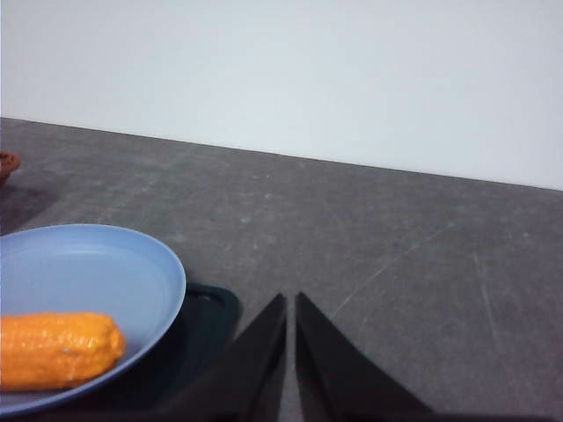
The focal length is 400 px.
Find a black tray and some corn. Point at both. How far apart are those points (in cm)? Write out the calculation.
Black tray: at (202, 330), depth ≈ 31.0 cm
Corn: at (51, 351), depth ≈ 23.1 cm
Difference in the image plane ≈ 7.2 cm
Depth difference = 31.0 - 23.1 = 7.9 cm
Total distance = √(difference in the image plane² + depth difference²) = √(7.2² + 7.9²) = 10.7 cm
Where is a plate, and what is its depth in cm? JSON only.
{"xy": [116, 272], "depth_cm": 35.7}
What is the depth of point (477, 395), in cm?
28.3
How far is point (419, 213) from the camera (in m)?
0.553
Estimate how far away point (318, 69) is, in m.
0.642
